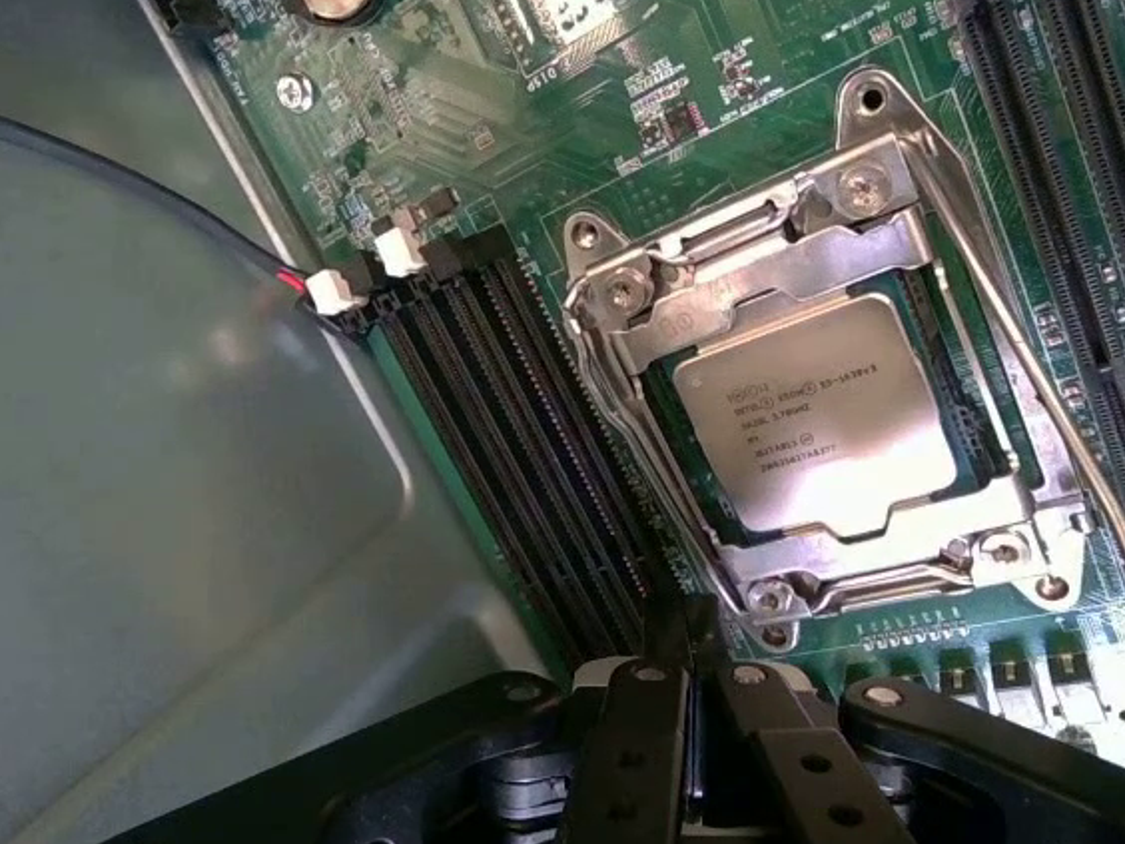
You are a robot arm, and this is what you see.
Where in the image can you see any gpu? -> I can't see the gpu here.
Ignore everything else; how wide is the cpu? Give it in cm. Tell me briefly. -> Somewhere near 4.3 cm.
Find a thin lever and give the pixel. -> <1096, 473>
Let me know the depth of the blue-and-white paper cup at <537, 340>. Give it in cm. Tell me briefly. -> There isn't a blue-and-white paper cup in this view.
